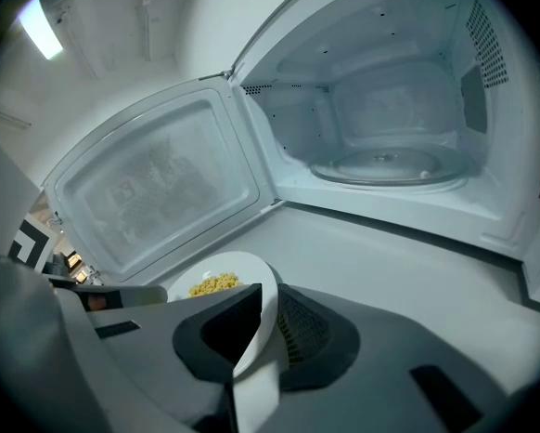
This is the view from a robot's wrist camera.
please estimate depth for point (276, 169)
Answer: The distance between the lens and point (276, 169) is 9.4 in.
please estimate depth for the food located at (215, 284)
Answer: The distance between the lens and the food located at (215, 284) is 5.5 in.
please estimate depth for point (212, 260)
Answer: The distance between the lens and point (212, 260) is 6.2 in.
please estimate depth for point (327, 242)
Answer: The distance between the lens and point (327, 242) is 6.1 in.
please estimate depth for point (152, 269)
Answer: The distance between the lens and point (152, 269) is 7.1 in.
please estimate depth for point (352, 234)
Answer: The distance between the lens and point (352, 234) is 5.9 in.
